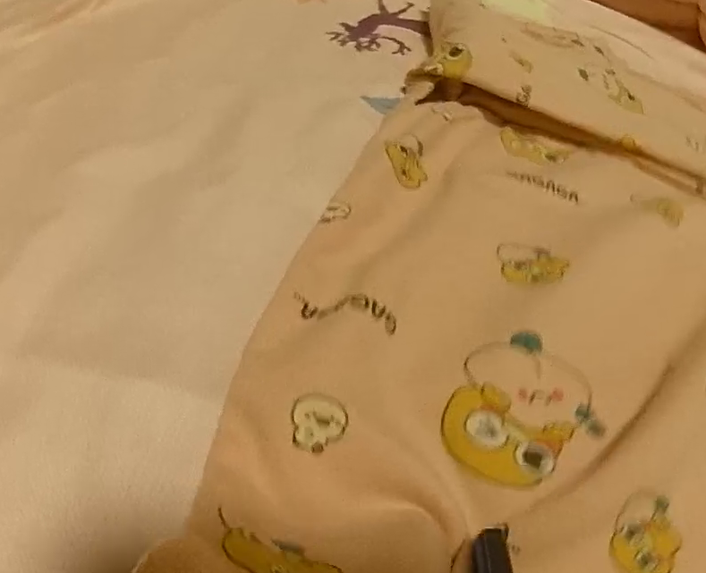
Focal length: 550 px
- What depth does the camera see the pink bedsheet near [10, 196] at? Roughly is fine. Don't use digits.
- seventeen centimetres
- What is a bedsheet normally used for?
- It is used to cover a mattress for sleeping on.
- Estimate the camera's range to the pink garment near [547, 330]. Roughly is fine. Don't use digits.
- sixteen centimetres
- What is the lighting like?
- Dim and warm-toned
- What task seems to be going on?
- Handling or folding printed fabric
